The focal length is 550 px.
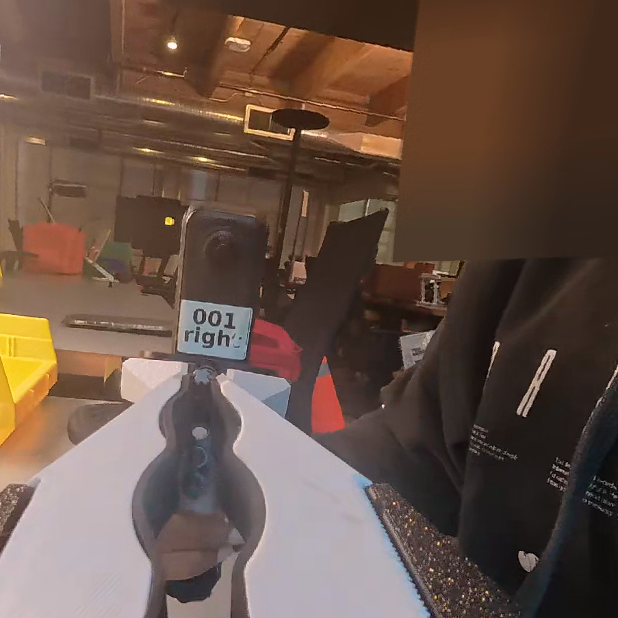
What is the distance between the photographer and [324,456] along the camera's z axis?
102mm

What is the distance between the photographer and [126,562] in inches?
2.81

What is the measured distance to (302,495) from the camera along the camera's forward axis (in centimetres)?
9.0

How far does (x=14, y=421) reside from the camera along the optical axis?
0.46 metres

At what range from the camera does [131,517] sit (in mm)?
80

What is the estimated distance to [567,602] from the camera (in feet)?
0.73

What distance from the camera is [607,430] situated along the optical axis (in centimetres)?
22.5

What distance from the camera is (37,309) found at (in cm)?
101.1

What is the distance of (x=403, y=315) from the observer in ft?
14.13
